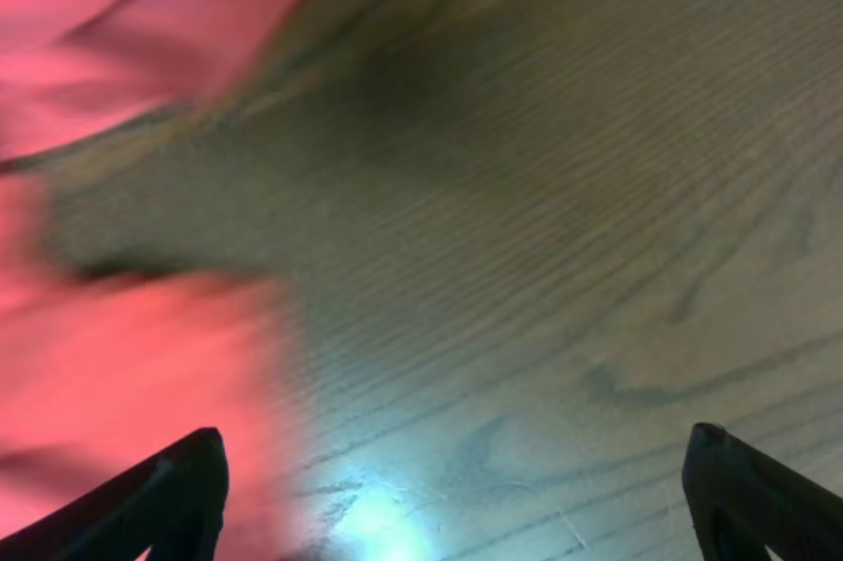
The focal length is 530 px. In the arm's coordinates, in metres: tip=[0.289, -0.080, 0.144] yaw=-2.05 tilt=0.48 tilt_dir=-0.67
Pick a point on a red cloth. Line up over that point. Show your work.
Red cloth: pixel (101, 312)
Where the gripper would land: (421, 364)
Offset right in the picture ≈ -0.145 m
Offset up in the picture ≈ 0.024 m
Picture right, in the arm's axes = (cos(yaw), sin(yaw)) = (cos(-2.05), sin(-2.05)) = (-0.461, -0.887)
Picture up, in the arm's axes = (-sin(yaw), cos(yaw)) = (0.887, -0.461)
Move = offset right × picture right + offset up × picture up = -0.145 × (-0.461, -0.887) + 0.024 × (0.887, -0.461) = (0.088, 0.118) m
New position = tip + move = (0.289, -0.080) + (0.088, 0.118) = (0.377, 0.038) m
Distance to move = √(0.088² + 0.118²) = 0.147 m
Lined up to begin with (within 0.02 m)? 0.147 ≥ 0.02, so no
